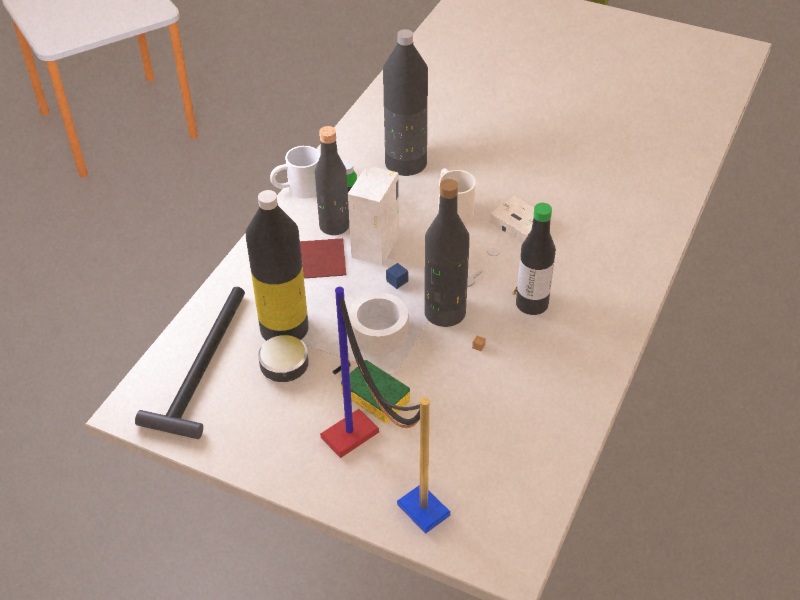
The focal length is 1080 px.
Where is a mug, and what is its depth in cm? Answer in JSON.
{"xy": [299, 172], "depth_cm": 213.5}
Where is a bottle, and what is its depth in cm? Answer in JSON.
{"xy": [536, 264], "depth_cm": 186.3}
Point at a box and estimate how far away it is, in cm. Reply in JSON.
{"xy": [374, 215], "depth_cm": 195.7}
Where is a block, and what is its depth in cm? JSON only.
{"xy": [397, 275], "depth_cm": 198.7}
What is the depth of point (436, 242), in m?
1.801
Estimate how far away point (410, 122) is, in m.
2.132
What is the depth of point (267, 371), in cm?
183.7
